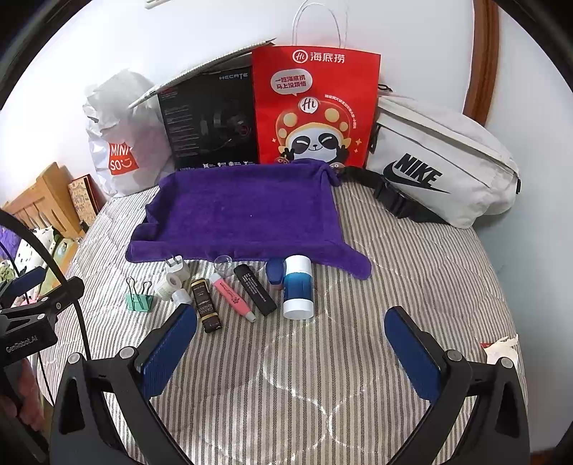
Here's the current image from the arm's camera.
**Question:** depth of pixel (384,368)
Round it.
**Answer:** 21 cm.

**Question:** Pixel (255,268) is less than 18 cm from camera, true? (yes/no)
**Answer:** No.

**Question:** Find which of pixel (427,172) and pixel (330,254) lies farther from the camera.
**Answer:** Pixel (427,172).

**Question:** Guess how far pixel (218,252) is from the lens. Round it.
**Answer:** 30 cm.

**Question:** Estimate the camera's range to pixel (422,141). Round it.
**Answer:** 32 cm.

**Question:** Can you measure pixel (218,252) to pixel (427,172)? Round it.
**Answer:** 38 cm.

